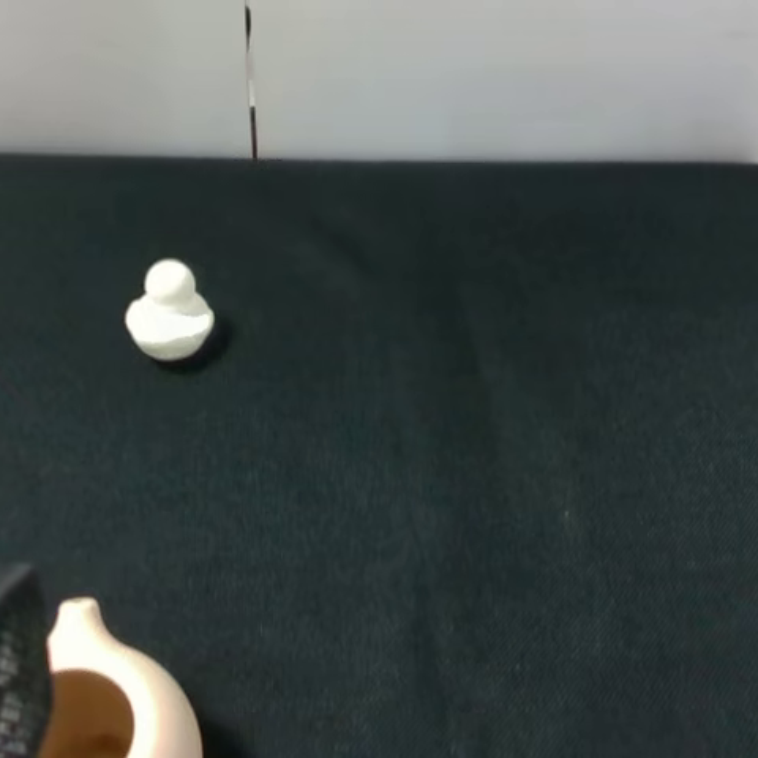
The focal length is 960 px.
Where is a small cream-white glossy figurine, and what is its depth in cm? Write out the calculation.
Position in the image: (171, 319)
Endpoints: (147, 276), (188, 356)
Span in pixels = √((188 − 147)² + (356 − 276)²) = 90 px
Real span ≈ 4.7 cm
Distance = focal length × real span / span in pixels = 960 × 4.7 / 90 = 50.1 cm
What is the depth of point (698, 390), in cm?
53.4
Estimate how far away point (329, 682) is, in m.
0.403
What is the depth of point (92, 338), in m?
0.528
